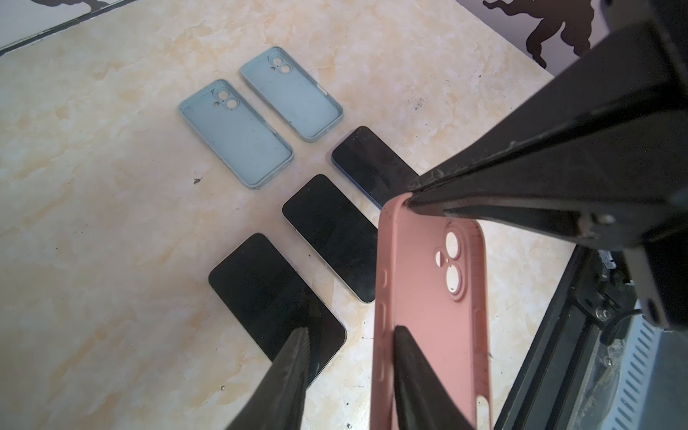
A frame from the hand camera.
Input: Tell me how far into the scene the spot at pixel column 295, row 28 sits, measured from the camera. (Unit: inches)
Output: 15.5 in
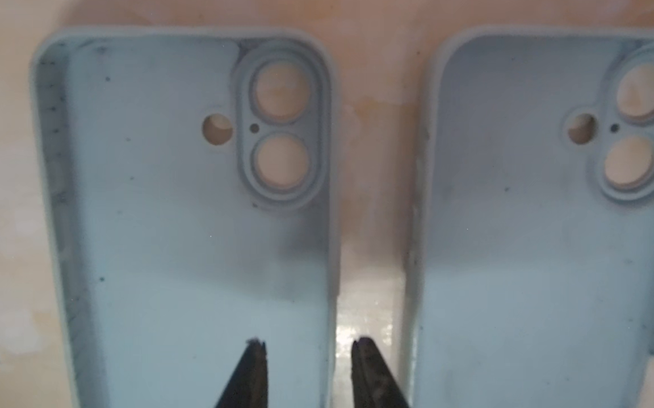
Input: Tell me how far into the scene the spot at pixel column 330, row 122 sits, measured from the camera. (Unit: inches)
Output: 3.8 in
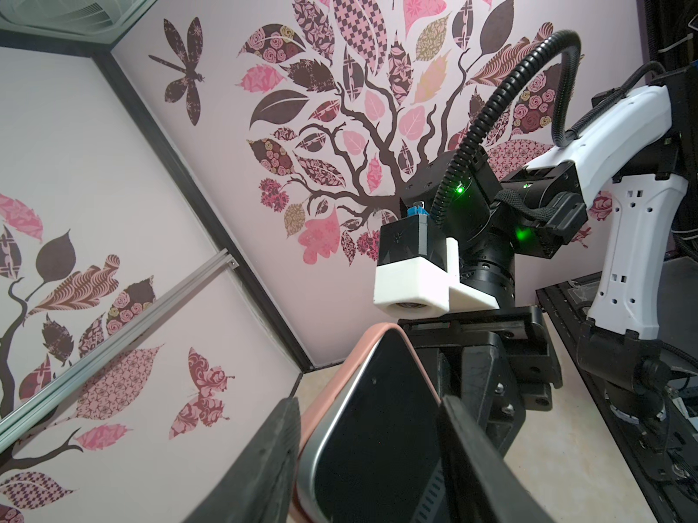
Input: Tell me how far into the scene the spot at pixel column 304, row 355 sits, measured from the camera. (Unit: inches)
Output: 39.3 in
